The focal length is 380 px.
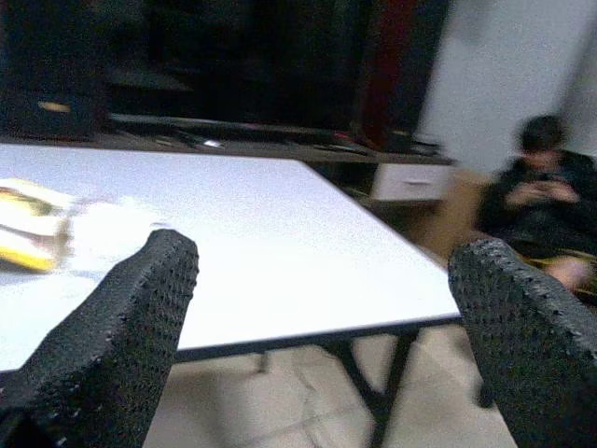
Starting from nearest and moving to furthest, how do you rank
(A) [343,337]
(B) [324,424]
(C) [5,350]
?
(C) [5,350] → (A) [343,337] → (B) [324,424]

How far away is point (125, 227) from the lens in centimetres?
43.4

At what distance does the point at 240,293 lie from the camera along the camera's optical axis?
1.346 ft

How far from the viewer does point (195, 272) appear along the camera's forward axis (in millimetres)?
99

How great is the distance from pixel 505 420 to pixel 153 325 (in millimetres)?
75

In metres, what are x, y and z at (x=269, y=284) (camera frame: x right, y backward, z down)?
(-0.035, -0.436, 0.076)

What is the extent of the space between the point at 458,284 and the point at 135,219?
42.4cm

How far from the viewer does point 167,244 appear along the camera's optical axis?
0.09m

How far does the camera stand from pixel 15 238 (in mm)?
378

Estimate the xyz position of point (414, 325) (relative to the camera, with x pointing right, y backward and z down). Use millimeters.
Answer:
(126, -412, 117)

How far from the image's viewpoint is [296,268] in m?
0.48

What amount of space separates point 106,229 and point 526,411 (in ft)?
1.46

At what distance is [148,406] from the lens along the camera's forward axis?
7.3 centimetres

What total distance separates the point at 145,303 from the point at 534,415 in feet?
0.25

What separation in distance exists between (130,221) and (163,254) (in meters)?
0.40

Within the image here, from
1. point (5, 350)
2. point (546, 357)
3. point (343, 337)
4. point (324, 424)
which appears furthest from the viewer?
point (324, 424)

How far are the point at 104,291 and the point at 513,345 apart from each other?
80 mm

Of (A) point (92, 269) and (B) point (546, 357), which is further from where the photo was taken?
(A) point (92, 269)

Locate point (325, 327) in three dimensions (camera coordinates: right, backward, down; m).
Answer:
(0.025, -0.376, 0.108)

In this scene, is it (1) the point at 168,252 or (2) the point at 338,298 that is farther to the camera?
(2) the point at 338,298

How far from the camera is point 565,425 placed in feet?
0.21

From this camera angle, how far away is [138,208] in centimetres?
47.8

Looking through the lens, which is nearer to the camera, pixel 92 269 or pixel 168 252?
pixel 168 252
